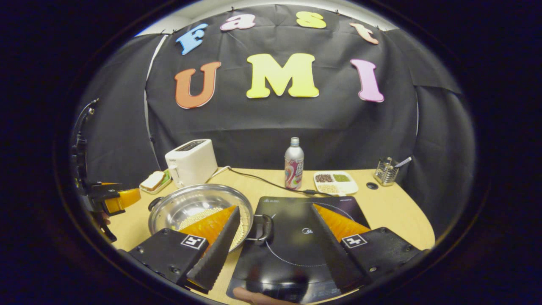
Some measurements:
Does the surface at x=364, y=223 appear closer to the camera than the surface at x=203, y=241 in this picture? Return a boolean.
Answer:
False
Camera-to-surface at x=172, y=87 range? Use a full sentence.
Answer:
The surface at x=172, y=87 has a depth from the camera of 57.8 cm.
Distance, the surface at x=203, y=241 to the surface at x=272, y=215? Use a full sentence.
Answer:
Measured in 3D, the distance from the surface at x=203, y=241 to the surface at x=272, y=215 is 25.0 cm.
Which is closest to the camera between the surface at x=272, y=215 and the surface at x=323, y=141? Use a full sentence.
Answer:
Of the surface at x=272, y=215 and the surface at x=323, y=141, the camera is closer to the surface at x=272, y=215.
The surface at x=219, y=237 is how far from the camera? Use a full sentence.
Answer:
The camera is separated from the surface at x=219, y=237 by 8.2 cm.
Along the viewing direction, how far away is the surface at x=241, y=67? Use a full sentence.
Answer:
The picture puts the surface at x=241, y=67 at a depth of 56.4 cm.
